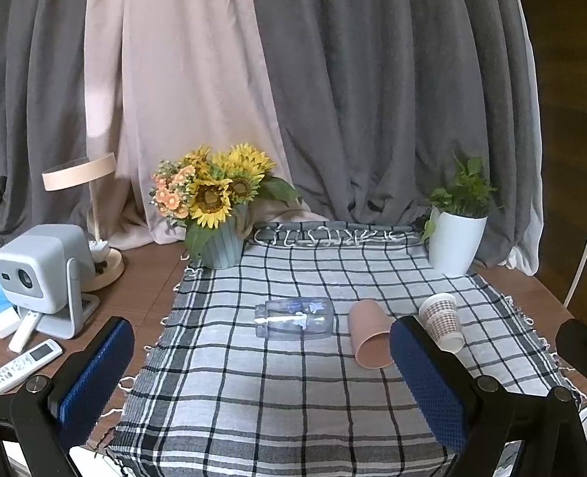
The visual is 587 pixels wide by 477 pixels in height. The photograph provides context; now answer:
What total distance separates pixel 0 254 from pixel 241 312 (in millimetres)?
472

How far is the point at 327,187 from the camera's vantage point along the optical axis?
2.608 ft

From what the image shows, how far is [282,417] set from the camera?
36.5 cm

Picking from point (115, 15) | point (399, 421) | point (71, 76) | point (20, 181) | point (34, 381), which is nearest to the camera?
point (34, 381)

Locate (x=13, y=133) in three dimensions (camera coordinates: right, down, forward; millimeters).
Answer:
(-801, -304, 588)

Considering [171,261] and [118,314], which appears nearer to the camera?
[118,314]

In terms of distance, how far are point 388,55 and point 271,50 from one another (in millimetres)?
283

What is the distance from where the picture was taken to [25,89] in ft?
1.822

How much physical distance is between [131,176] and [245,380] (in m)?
0.648

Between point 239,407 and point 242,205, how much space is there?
41.6cm

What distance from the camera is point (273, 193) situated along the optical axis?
707 millimetres

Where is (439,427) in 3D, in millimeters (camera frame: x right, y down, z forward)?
(44, 54, 71)

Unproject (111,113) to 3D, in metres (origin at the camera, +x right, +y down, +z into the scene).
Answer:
(-0.462, -0.323, 0.654)

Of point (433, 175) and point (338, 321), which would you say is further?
point (433, 175)

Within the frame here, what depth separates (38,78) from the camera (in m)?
0.535

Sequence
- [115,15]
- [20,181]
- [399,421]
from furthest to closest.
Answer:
1. [20,181]
2. [115,15]
3. [399,421]

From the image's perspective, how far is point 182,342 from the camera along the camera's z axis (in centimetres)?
48.2

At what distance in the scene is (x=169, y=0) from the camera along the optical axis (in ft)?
1.746

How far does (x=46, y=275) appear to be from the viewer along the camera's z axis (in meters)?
0.386

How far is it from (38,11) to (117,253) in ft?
2.430

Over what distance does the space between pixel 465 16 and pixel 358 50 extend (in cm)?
30.2

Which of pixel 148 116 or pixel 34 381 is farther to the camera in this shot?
pixel 148 116

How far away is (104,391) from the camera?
7.6 centimetres
